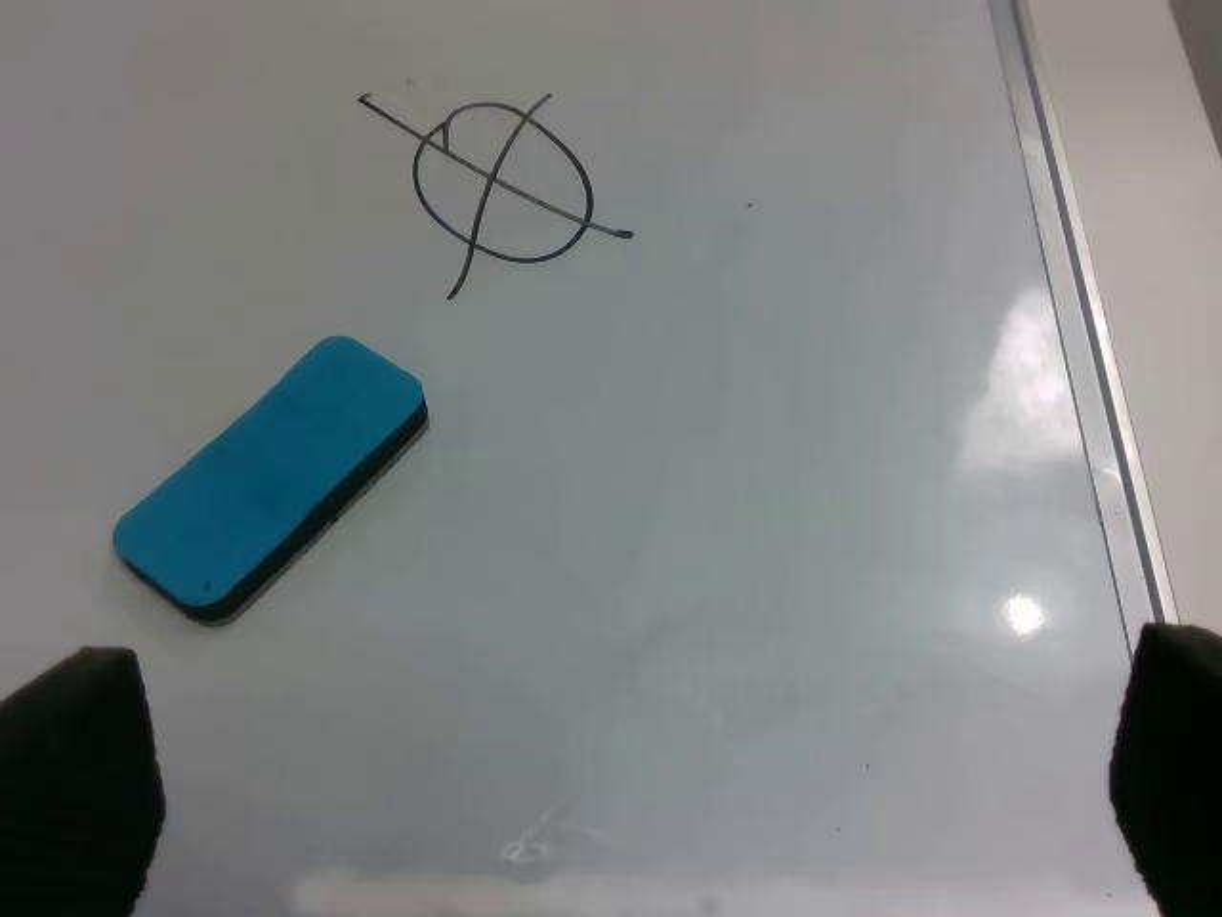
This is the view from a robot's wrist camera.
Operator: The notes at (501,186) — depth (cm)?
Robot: about 49.5 cm
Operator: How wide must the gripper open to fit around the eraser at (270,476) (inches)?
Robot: about 2.0 in
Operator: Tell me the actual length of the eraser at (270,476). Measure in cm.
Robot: about 11.4 cm
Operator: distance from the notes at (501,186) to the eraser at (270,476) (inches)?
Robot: about 6.7 in
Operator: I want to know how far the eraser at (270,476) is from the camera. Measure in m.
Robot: about 0.402 m
